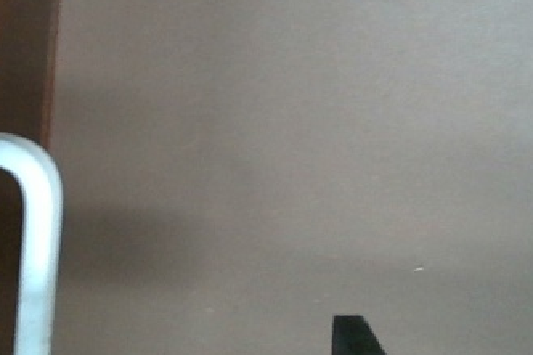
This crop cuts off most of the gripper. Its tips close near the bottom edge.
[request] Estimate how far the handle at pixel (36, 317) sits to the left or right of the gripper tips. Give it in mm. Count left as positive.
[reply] +31
